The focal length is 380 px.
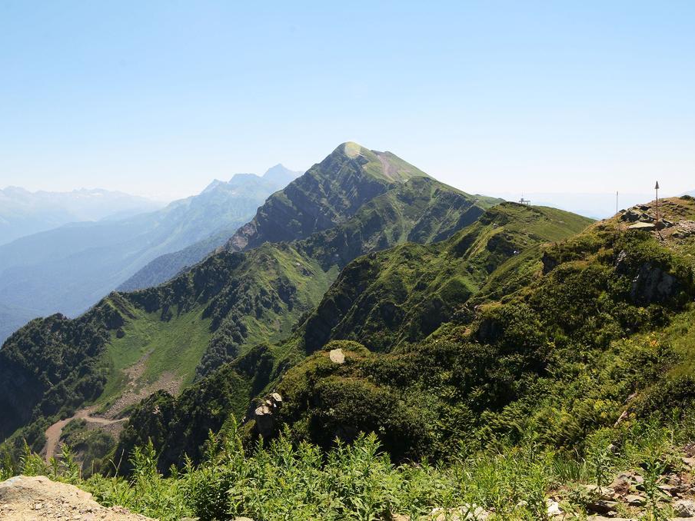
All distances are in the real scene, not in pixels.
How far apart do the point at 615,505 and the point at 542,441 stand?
49.9ft

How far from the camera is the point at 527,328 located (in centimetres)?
4117

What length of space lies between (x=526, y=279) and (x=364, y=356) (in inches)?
1120

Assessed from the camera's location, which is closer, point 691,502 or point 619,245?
point 691,502

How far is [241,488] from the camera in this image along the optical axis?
39.7 ft

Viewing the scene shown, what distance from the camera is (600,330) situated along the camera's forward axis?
3607 centimetres

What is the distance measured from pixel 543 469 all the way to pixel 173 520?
41.4 ft

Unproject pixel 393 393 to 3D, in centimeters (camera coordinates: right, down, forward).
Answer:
(499, 1454, 4202)

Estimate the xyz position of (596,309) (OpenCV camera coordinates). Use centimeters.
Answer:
(2467, 487, 3840)

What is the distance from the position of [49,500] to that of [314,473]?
795cm

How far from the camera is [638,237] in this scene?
4136 centimetres

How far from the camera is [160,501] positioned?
12.7 m

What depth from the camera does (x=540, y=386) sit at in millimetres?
33986

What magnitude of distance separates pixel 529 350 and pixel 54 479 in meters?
38.4

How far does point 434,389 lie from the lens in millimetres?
41516

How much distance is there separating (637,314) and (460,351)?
56.4ft

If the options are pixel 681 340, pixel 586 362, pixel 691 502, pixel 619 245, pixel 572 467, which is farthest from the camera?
pixel 619 245

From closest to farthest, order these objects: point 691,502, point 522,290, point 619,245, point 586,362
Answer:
point 691,502, point 586,362, point 619,245, point 522,290

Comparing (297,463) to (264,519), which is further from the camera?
(297,463)

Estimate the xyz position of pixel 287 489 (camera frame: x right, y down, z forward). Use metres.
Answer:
(-1.95, 7.39, 12.35)

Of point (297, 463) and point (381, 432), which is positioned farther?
point (381, 432)

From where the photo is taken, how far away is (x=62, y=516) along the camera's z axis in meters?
10.8

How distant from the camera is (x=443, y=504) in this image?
38.5ft
